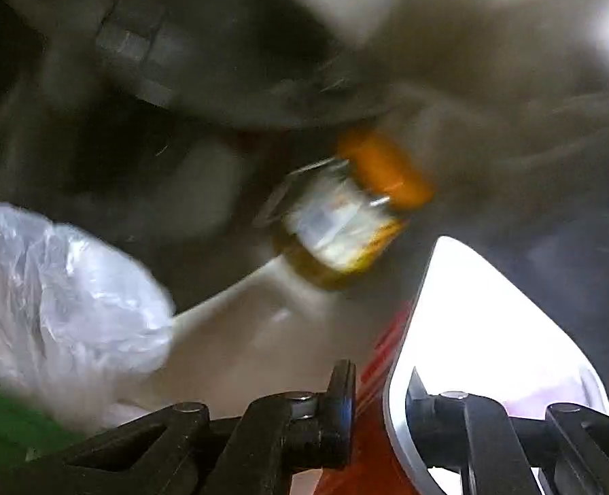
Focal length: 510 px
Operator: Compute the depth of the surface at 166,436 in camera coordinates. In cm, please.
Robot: 8.2
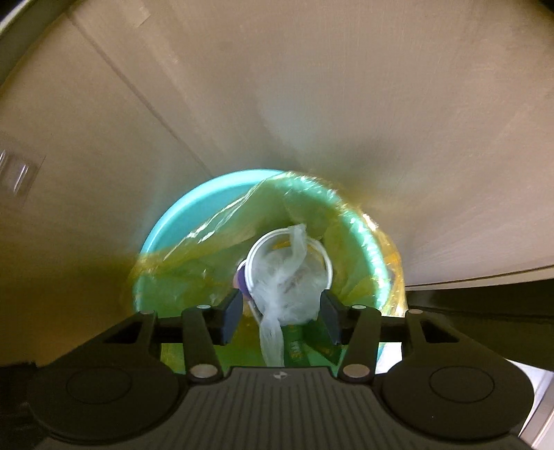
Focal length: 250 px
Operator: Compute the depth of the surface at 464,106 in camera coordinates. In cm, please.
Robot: 9.1
